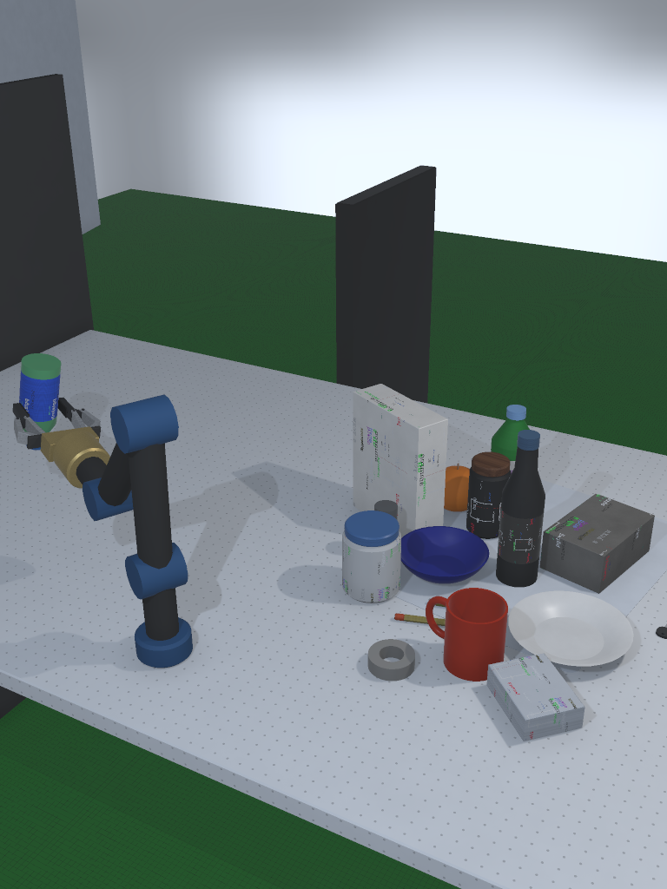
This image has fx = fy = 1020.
camera depth of the box at (597, 542): 1.5 m
distance camera to the mug at (470, 638): 1.3 m
the surface at (596, 518) z-depth: 1.5 m
the surface at (552, 560) camera depth: 1.5 m
the surface at (571, 495)/the surface at (302, 214) closer to camera: the surface at (571, 495)
sensor-to-surface at (337, 458) distance: 1.8 m
the surface at (477, 650) camera range: 1.3 m
